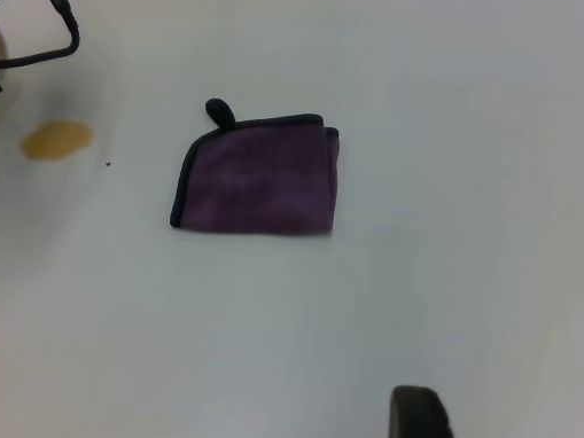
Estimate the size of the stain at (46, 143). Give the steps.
Real size ≈ 5.8 cm
Edges: (24, 154), (87, 125)
Apparent size = sqrt((87 - 24)^2 + (154 - 125)^2) = 69 px
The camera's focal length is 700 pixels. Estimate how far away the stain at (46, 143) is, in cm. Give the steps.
Depth = focal length * real size / apparent size = 700 * 5.8 / 69 = 58.8 cm
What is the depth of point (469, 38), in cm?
68.6
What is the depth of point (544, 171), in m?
0.599
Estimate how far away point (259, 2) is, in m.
0.709
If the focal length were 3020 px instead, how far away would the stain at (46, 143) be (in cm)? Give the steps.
Depth = focal length * real size / apparent size = 3020 * 5.8 / 69 = 253.9 cm
